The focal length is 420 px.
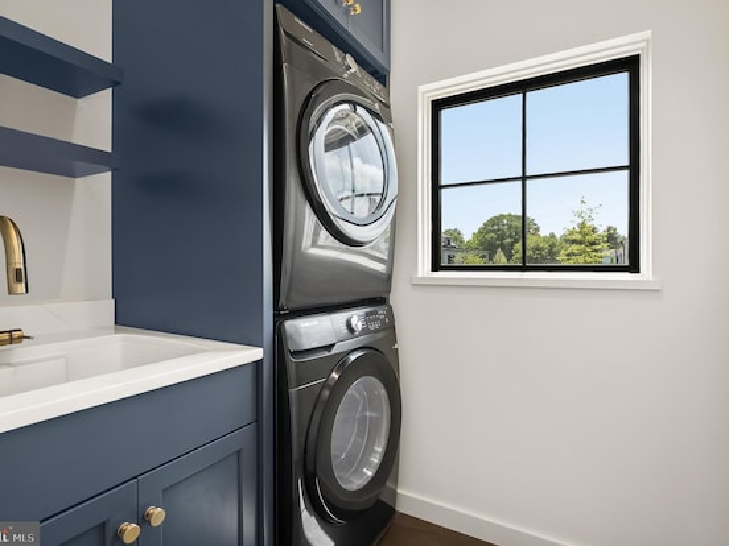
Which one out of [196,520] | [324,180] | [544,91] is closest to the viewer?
[196,520]

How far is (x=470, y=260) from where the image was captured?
1902 millimetres

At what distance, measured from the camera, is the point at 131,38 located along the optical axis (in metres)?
1.48

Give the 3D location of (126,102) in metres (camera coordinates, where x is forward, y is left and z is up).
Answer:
(1.51, 0.85, 0.61)

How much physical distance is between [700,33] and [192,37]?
162 cm

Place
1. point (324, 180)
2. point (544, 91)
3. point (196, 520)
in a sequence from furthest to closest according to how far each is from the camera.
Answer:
point (544, 91), point (324, 180), point (196, 520)

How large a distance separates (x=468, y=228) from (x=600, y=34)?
0.86 meters

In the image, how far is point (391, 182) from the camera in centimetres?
167

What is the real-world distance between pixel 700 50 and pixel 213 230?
166cm

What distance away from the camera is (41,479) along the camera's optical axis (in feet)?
2.47

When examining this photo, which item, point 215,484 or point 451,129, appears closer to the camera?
point 215,484

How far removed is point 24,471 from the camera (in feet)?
2.39

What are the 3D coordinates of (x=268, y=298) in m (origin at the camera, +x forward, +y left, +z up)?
(1.21, 0.27, -0.07)

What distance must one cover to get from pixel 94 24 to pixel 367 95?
1.02 m

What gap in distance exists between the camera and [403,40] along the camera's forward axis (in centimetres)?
191

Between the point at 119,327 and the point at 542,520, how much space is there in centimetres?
176

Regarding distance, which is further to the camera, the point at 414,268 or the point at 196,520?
the point at 414,268

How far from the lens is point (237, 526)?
114 centimetres

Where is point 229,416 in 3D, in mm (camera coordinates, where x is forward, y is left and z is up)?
(1119, 359, -380)

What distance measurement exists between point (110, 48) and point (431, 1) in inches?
52.3

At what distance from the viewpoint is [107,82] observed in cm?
140

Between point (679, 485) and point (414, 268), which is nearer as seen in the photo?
point (679, 485)

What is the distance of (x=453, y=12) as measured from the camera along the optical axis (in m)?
1.80
